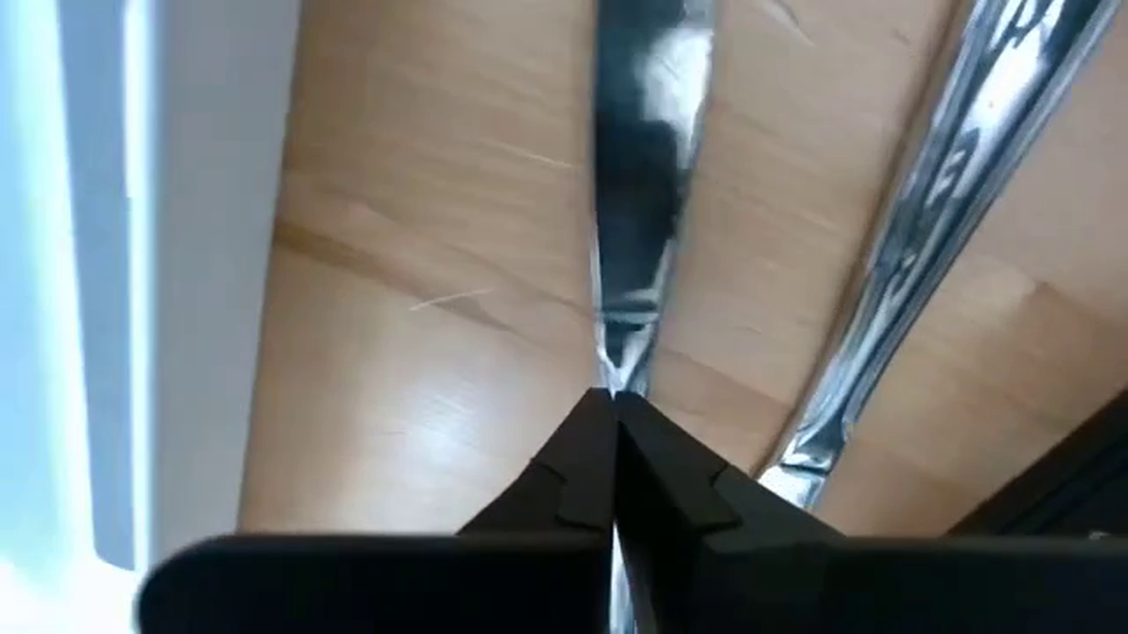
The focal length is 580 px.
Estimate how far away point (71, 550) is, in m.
0.163
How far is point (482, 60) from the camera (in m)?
0.099
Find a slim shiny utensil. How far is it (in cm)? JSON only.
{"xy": [653, 32], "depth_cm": 9.2}
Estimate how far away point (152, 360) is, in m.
0.129
